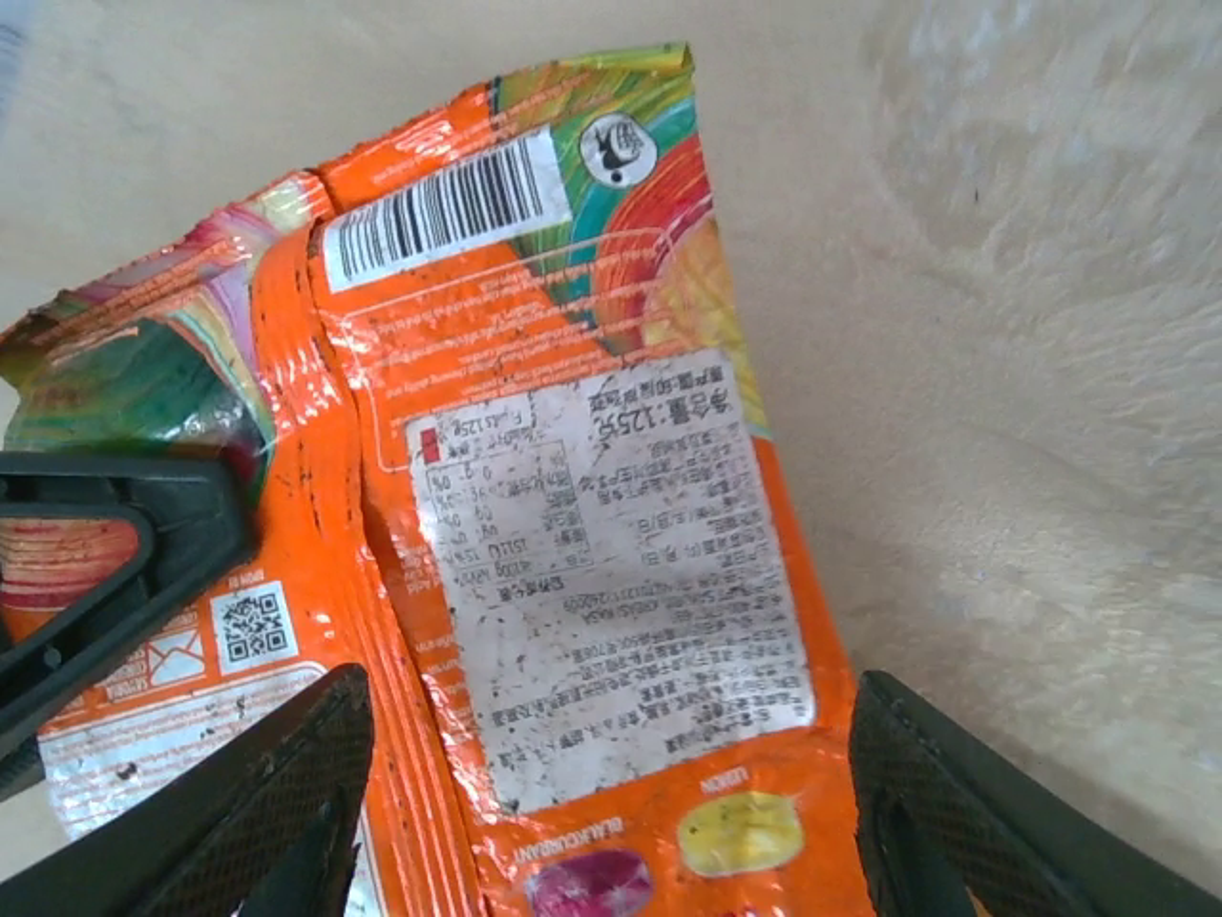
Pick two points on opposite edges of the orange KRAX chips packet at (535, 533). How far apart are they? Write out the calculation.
Physical size: about 5.7 cm
Edge pixels: (385, 573), (780, 470)
Size in the image = sqrt((780 - 385)^2 + (573 - 470)^2) = 408 px
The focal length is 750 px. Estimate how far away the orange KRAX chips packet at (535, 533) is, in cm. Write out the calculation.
Depth = focal length * physical size / size in the image = 750 * 5.7 / 408 = 10.5 cm
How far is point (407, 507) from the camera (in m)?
0.105
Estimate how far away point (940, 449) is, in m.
0.143
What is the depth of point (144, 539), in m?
0.111
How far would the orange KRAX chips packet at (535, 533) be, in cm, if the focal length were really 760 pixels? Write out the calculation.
Depth = focal length * physical size / size in the image = 760 * 5.7 / 408 = 10.6 cm
